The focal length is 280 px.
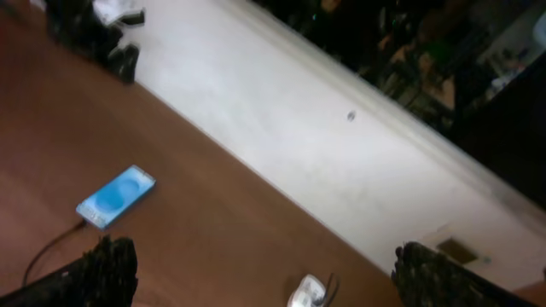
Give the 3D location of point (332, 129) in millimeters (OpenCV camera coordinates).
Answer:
(148, -56, 663)

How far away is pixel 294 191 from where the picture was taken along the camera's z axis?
818 millimetres

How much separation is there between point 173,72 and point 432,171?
28.55 inches

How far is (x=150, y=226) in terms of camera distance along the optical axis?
61.3 centimetres

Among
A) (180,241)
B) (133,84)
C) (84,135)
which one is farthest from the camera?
(133,84)

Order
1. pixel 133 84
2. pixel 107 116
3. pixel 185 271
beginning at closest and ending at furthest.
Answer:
pixel 185 271
pixel 107 116
pixel 133 84

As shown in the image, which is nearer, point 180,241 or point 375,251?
point 180,241

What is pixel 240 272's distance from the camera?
63.4 cm

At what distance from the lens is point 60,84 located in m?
0.759

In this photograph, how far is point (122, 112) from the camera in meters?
0.790

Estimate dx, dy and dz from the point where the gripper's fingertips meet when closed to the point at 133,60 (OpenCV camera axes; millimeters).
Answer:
(-231, -191, 370)

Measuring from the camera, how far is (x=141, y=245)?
22.80 inches

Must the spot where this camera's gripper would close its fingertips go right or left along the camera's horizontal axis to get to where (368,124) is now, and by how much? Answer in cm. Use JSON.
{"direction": "right", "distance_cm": 21.8}

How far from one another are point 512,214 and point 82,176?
934mm

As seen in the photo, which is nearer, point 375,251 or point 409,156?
point 409,156

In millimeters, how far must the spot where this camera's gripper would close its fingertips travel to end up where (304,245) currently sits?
710

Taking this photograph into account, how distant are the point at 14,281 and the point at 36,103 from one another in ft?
1.443

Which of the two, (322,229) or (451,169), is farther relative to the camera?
(322,229)

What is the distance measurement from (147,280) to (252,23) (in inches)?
23.13

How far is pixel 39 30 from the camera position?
863 millimetres

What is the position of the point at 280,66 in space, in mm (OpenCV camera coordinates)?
(23, -201, 644)

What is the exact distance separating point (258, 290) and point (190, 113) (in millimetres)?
539

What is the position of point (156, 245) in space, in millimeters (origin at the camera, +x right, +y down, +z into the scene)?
(-245, 200, 593)

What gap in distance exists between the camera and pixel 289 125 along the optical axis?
714 mm

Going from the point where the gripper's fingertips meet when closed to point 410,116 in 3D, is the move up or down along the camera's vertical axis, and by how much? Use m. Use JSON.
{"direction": "up", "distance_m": 0.112}

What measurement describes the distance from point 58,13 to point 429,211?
80.0 centimetres

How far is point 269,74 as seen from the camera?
2.194 feet
